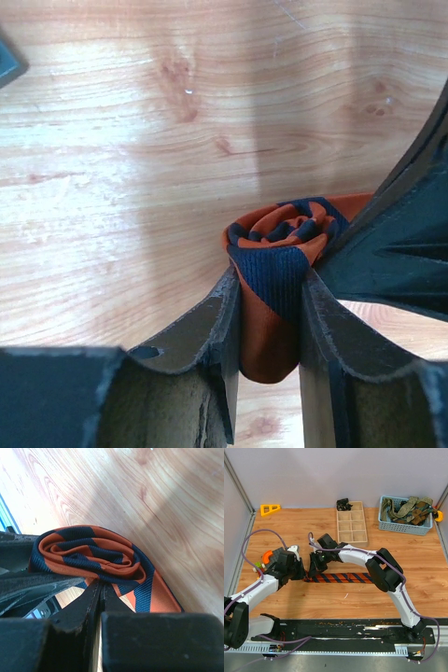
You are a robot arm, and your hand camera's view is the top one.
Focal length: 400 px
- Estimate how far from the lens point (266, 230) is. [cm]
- That's 14.8 centimetres.
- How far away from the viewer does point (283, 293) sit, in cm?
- I'd say 12.1 centimetres.
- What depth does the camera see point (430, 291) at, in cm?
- Roughly 13.3 centimetres.
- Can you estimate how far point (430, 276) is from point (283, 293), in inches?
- Straight line: 2.1 inches.
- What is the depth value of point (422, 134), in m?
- 0.123 metres or so.
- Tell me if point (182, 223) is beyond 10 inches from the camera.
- no
